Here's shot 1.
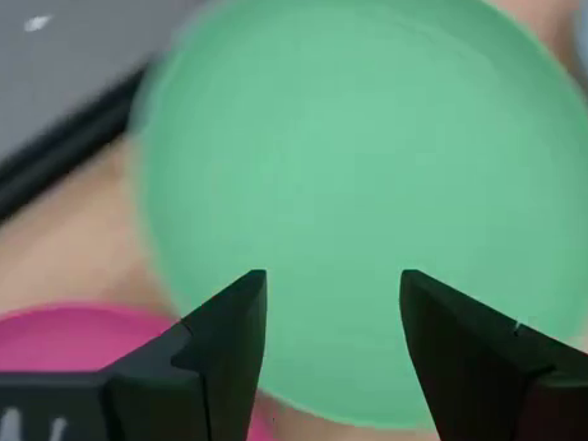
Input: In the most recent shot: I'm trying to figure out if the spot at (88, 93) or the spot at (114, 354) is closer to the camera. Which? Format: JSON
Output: {"result": "spot at (114, 354)"}
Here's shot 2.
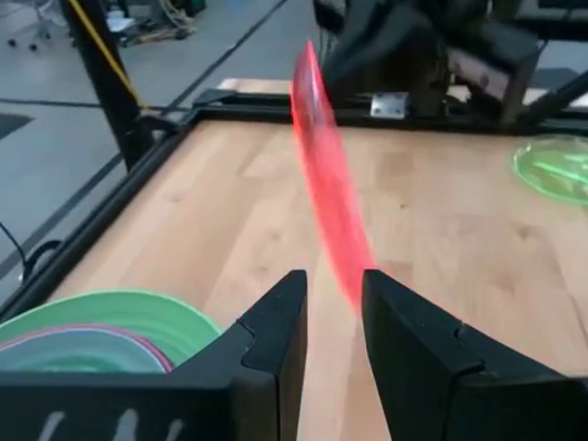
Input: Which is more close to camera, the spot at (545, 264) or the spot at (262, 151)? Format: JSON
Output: {"result": "spot at (545, 264)"}
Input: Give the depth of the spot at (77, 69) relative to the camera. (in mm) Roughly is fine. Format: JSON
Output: {"result_mm": 3491}
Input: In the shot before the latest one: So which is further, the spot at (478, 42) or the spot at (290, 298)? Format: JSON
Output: {"result": "spot at (478, 42)"}
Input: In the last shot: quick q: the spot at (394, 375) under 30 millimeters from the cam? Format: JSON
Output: {"result": false}
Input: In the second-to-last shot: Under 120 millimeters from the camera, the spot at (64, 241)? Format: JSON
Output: {"result": false}
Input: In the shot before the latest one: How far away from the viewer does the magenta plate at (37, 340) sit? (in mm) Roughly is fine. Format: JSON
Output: {"result_mm": 196}
